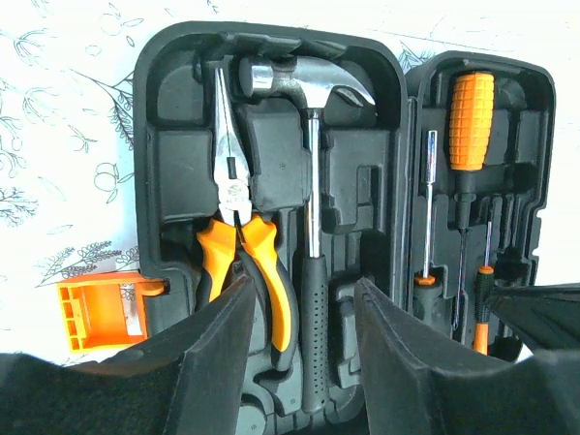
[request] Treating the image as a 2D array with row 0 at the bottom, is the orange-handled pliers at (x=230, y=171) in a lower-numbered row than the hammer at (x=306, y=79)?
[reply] yes
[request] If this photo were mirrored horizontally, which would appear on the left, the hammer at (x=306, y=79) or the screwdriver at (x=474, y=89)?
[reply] the screwdriver
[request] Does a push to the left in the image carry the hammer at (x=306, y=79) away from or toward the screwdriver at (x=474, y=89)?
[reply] away from
